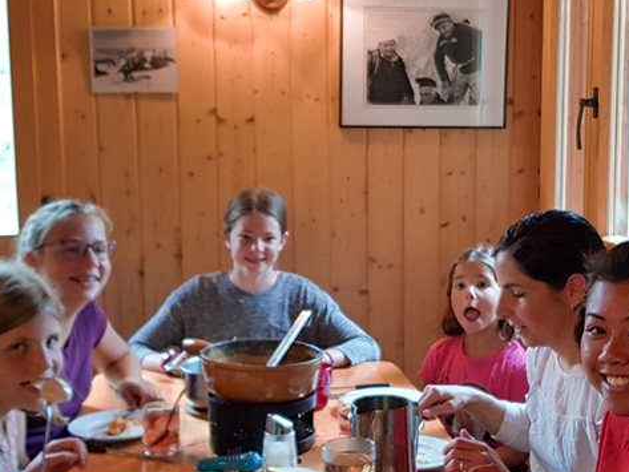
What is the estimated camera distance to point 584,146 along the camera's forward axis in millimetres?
3469

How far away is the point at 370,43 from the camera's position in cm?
377

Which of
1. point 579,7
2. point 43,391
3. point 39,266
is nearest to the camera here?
point 43,391

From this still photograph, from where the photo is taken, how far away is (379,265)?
3894 millimetres

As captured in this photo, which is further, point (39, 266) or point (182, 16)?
point (182, 16)

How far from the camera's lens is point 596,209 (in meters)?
3.38

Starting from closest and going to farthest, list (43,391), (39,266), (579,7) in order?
1. (43,391)
2. (39,266)
3. (579,7)

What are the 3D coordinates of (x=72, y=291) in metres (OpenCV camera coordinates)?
(-0.67, 0.16, 2.55)

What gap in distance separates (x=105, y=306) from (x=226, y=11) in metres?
1.29

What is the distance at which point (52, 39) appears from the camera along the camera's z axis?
3680 mm

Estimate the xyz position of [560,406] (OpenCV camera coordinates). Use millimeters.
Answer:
(544, 377, 2027)

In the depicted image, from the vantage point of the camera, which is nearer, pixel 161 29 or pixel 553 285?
pixel 553 285

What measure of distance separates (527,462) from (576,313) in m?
0.54

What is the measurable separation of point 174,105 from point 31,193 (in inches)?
26.9

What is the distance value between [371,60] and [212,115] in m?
0.69

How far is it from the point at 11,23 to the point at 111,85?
461mm

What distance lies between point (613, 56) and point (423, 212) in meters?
1.00

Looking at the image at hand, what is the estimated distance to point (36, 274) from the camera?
1.89 meters

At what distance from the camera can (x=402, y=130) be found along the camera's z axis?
3852 millimetres

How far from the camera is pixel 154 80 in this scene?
370 centimetres

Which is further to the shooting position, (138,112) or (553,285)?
(138,112)

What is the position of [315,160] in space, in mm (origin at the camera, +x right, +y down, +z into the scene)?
(5, -313, 3824)

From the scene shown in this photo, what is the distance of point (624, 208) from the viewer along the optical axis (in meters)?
3.26
